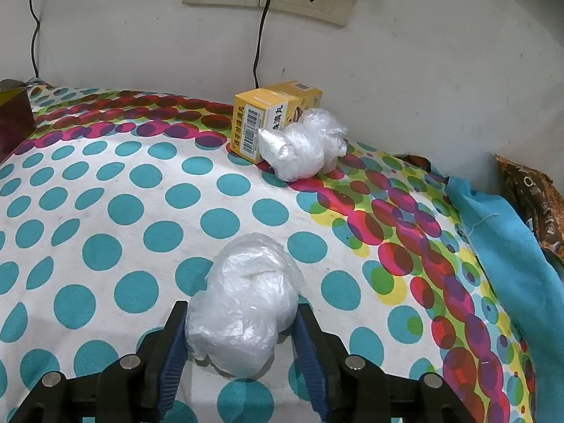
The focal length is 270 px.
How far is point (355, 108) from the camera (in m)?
0.239
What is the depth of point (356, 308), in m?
0.135
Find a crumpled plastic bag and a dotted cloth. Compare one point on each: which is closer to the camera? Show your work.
Crumpled plastic bag: pixel (243, 304), depth ≈ 9.6 cm
Dotted cloth: pixel (110, 250), depth ≈ 14.2 cm
Compare the depths: 9.6 < 14.2
Closer: crumpled plastic bag
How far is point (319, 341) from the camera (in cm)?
8.3
